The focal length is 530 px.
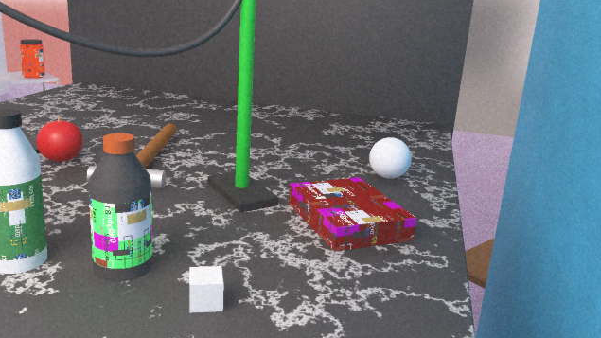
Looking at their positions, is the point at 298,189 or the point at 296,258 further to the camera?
the point at 298,189

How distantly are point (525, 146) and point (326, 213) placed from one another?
63.9 centimetres

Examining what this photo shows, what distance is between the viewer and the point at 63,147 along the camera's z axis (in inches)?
32.39

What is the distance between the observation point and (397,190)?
83.6 cm

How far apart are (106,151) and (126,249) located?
0.328 feet

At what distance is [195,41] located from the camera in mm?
659

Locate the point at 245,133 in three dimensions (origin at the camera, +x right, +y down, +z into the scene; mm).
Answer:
(-76, -50, 734)

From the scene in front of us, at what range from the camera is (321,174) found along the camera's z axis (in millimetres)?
881

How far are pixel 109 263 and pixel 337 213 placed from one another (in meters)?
0.27

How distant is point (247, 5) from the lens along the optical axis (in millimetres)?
676

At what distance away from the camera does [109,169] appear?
0.51 metres

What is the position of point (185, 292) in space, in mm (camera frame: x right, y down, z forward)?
(-114, 122, 530)

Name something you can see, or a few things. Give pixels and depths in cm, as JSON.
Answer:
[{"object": "box", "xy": [351, 213], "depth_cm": 66.3}, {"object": "bottle", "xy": [120, 212], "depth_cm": 51.3}, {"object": "ball", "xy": [390, 157], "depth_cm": 84.7}]

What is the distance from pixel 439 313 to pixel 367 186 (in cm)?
25.7

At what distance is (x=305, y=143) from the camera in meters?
1.04

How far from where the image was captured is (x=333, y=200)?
2.293ft
